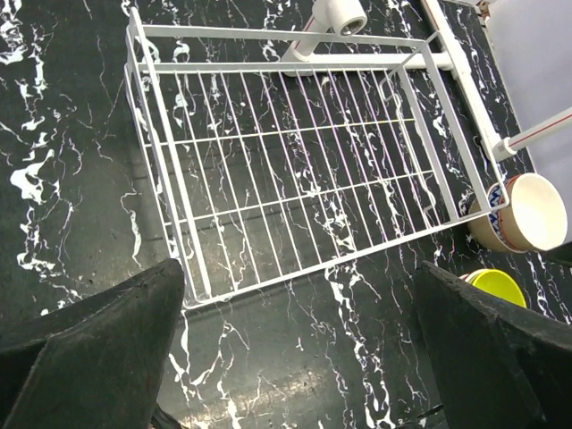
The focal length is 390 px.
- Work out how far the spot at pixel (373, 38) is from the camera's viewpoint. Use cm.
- 50.2 cm
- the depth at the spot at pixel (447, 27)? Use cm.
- 71.5 cm
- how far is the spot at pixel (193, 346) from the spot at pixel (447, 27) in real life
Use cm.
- 70.6 cm
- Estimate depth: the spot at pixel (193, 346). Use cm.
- 40.5 cm
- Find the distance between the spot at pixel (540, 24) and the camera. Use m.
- 0.776 m
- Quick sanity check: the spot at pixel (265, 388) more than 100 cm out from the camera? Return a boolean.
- False
